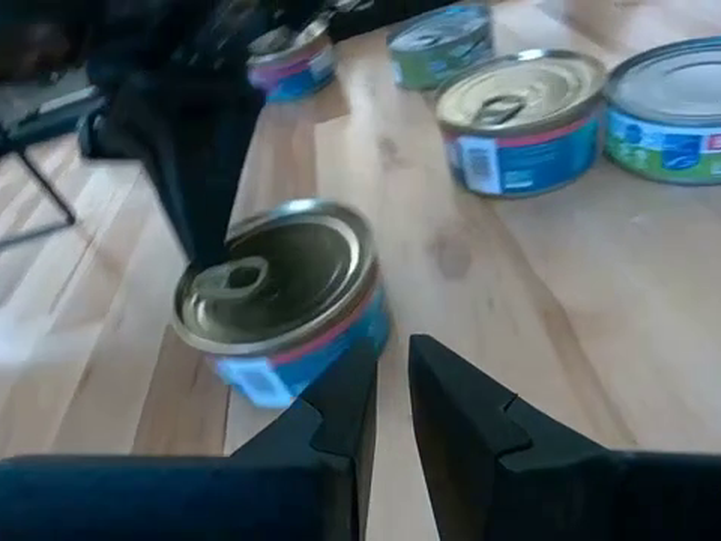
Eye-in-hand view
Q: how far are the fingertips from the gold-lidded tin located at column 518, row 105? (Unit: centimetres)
18.2 centimetres.
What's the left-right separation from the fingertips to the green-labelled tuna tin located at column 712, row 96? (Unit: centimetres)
15.2 centimetres to the right.
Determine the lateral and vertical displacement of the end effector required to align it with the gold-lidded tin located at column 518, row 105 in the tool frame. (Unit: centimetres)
7.2 centimetres to the right, 5.2 centimetres up.
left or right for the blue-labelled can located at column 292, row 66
Left.
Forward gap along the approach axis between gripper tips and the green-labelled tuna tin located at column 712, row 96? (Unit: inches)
5.3 inches.
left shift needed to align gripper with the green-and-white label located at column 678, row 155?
No.
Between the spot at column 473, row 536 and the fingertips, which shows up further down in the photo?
The spot at column 473, row 536.
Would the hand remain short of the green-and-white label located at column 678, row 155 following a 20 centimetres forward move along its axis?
No.
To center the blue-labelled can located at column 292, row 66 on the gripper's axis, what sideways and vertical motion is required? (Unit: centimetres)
6.6 centimetres to the left, 8.2 centimetres up.
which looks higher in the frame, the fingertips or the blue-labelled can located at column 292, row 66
The blue-labelled can located at column 292, row 66.
